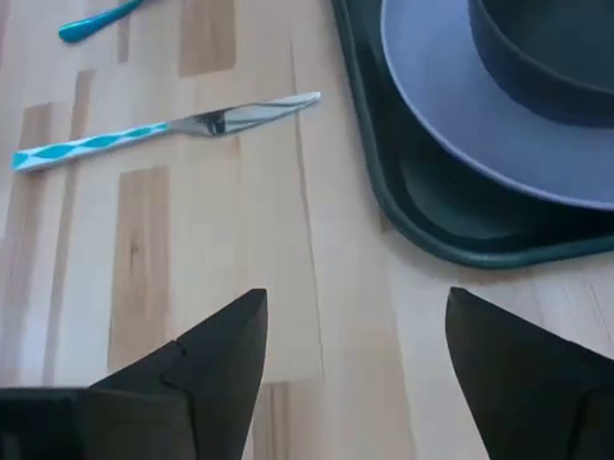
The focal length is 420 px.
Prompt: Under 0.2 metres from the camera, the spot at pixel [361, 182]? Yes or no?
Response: no

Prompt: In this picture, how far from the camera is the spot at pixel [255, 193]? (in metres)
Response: 0.278 metres

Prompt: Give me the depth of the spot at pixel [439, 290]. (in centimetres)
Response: 23.8 centimetres

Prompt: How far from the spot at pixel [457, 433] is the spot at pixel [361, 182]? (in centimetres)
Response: 15.4 centimetres

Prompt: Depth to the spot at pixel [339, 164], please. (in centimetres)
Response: 27.5 centimetres

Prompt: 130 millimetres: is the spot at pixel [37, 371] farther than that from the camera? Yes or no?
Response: yes

